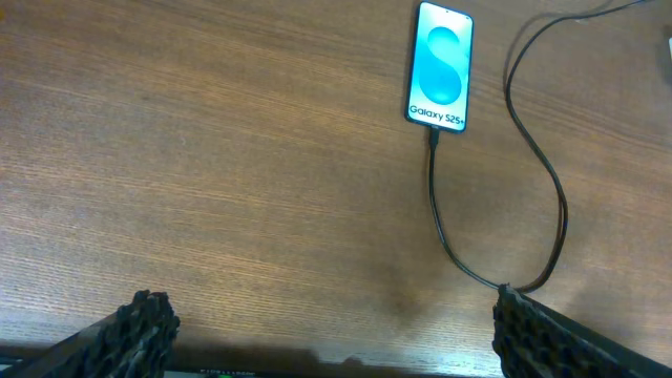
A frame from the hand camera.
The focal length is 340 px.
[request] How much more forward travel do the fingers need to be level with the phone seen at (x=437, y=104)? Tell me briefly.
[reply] Around 0.326 m forward.
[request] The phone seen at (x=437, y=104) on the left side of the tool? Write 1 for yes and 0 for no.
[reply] 0
